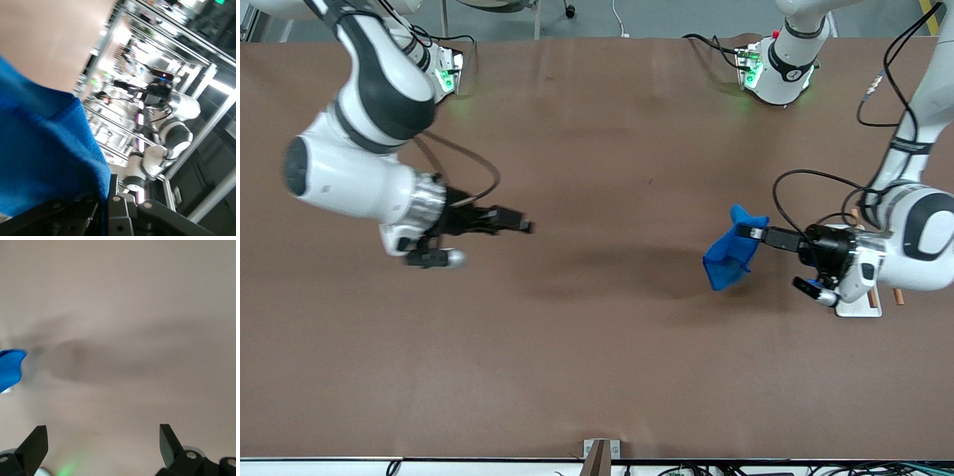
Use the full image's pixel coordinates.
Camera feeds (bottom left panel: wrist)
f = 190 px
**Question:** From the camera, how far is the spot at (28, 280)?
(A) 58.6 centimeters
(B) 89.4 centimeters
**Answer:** A

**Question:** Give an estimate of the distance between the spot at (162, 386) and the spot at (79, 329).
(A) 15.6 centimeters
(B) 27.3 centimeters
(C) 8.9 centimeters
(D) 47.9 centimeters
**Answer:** B

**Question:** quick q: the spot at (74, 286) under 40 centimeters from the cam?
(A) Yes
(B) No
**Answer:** B

